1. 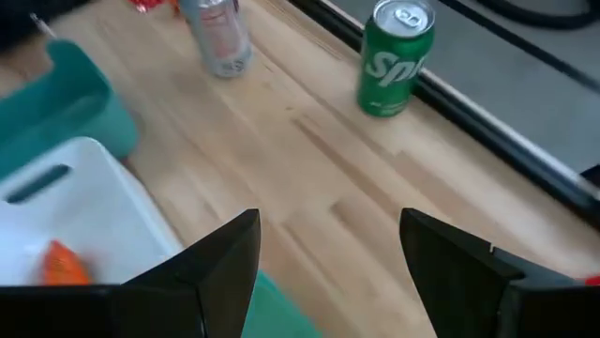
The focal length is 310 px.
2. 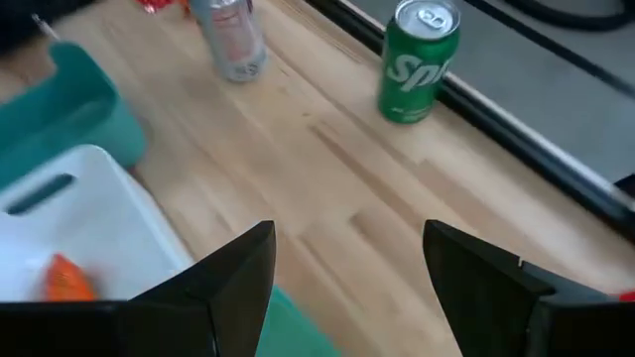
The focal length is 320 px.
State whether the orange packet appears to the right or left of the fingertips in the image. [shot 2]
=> Left.
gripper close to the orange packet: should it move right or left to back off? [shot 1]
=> Right.
